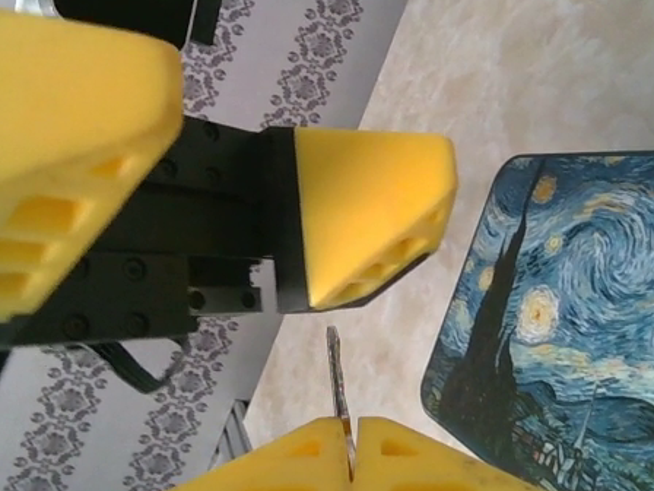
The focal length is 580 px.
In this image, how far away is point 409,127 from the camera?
22.70 inches

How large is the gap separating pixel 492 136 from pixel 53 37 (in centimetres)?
38.6

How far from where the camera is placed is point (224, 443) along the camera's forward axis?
77.2 centimetres

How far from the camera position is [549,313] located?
0.705ft

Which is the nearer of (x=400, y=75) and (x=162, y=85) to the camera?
(x=162, y=85)

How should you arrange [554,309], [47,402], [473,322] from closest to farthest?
[554,309], [473,322], [47,402]

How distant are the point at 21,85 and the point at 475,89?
444 millimetres

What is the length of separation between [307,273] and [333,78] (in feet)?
2.057

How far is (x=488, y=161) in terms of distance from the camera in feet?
1.394

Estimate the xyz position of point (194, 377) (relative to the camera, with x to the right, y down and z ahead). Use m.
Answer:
(-0.174, 0.174, 0.769)

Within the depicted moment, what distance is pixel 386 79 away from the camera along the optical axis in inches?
26.94

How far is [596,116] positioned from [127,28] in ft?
0.898

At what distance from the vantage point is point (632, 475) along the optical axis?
6.45 inches

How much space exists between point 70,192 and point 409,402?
0.362 meters

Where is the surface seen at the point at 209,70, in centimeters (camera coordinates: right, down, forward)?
(-14.5, -21.6, 71.1)

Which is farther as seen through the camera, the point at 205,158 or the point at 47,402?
the point at 47,402

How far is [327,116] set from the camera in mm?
765

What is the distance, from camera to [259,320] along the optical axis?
78.0 centimetres

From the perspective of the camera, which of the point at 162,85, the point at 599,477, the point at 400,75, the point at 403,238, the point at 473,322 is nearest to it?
the point at 162,85

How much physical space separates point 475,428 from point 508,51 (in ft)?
1.069

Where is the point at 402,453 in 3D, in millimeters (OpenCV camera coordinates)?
(10, 29, 80)

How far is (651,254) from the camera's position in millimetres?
181

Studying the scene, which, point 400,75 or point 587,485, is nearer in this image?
point 587,485
